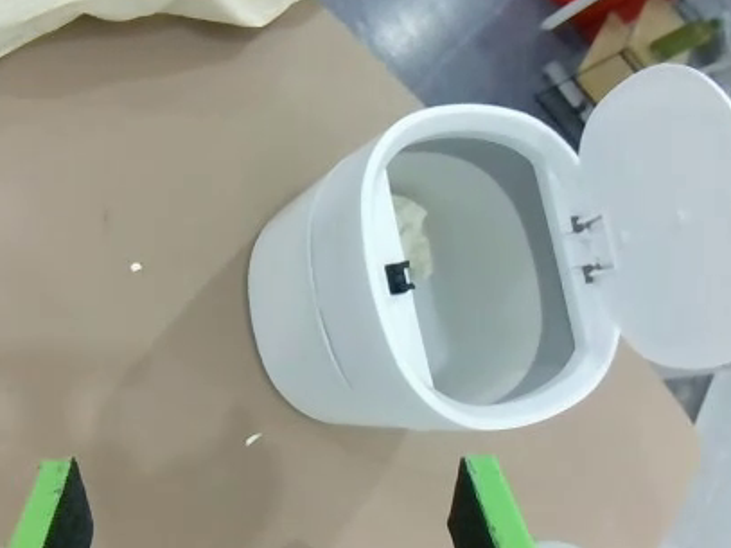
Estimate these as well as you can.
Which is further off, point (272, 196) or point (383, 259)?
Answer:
point (272, 196)
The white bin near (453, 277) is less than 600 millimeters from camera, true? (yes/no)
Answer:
yes
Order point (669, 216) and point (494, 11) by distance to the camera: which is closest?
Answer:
point (669, 216)
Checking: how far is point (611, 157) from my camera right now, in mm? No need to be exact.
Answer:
about 264 millimeters
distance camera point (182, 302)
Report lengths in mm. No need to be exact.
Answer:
about 329 millimeters
